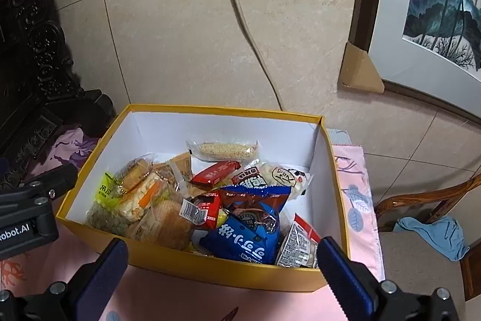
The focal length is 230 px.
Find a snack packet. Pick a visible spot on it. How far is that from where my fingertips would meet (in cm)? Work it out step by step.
Where the fingertips would meet: pixel (225, 237), depth ≈ 12.9 cm
Snack packet: pixel (204, 150), depth ≈ 39.0 cm
Ahead = object depth - fingertip depth = 39.0 - 12.9 = 26.1 cm
Right of the fingertips ≈ -3.5 cm
Down from the fingertips ≈ -7.8 cm
Total distance = √(ahead² + right² + down²) = √(26.1² + (-3.5)² + (-7.8)²) = 27.5 cm
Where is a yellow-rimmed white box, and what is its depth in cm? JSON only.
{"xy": [296, 140], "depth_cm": 35.3}
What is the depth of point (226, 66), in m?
0.42
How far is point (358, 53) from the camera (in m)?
0.30
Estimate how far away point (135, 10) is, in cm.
33.0
